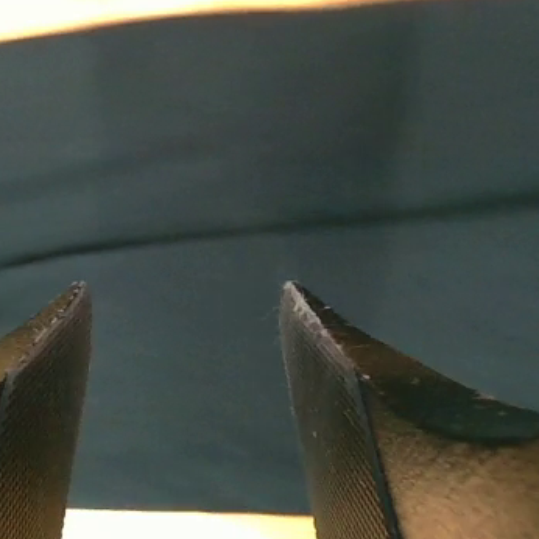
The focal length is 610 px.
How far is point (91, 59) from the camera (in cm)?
22.9
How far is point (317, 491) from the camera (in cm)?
11.2
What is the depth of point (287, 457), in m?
0.243
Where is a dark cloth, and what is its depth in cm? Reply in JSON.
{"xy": [214, 158], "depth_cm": 22.5}
